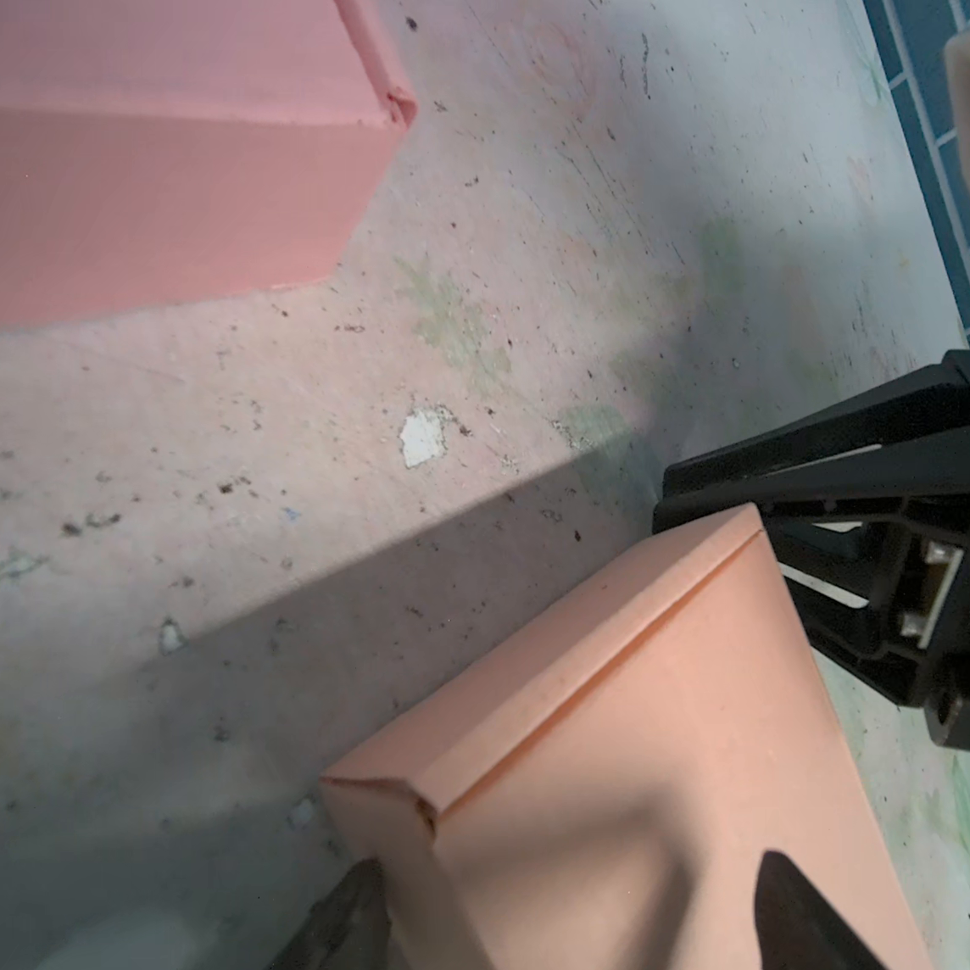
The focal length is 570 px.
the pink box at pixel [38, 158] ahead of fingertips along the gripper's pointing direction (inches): 0.6
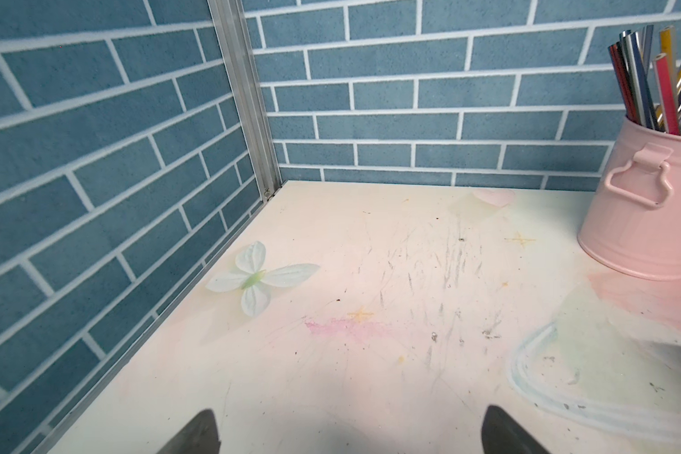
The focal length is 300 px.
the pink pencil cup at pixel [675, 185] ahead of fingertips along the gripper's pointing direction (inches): 6.4
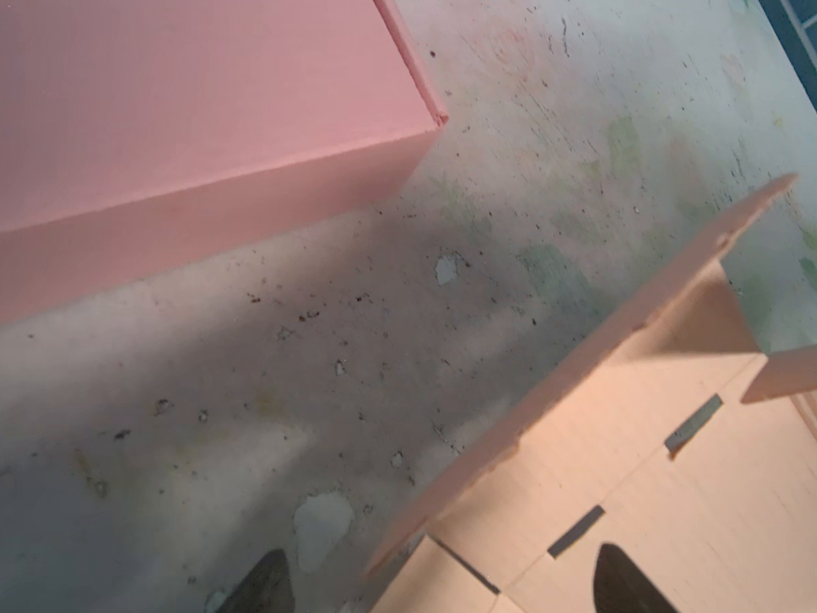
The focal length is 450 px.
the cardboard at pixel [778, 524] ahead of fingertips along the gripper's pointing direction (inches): 1.5
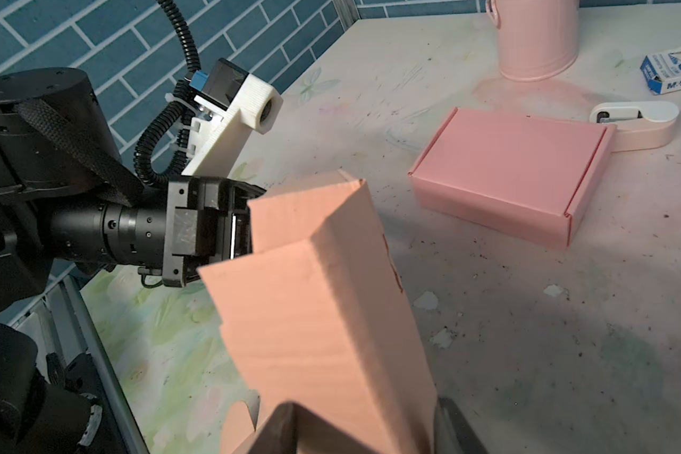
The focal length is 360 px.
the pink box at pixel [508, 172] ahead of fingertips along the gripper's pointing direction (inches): 9.4
